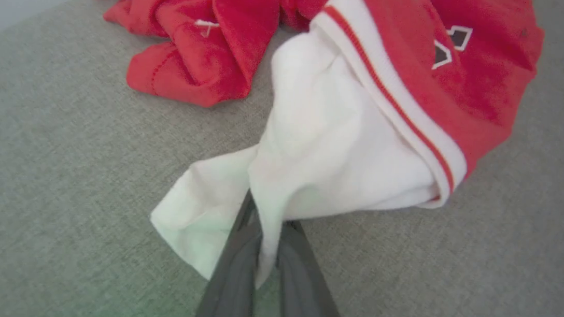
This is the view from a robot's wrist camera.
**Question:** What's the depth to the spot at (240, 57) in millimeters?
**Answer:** 131 millimetres

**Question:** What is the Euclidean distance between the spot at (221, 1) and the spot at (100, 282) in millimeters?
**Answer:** 138 millimetres

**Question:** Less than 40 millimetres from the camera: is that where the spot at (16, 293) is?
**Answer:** no

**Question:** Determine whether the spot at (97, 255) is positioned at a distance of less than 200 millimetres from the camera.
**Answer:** yes

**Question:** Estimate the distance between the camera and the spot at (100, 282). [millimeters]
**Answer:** 92 millimetres

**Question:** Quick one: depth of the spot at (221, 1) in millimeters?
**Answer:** 129 millimetres

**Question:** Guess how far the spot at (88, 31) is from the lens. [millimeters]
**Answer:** 156 millimetres

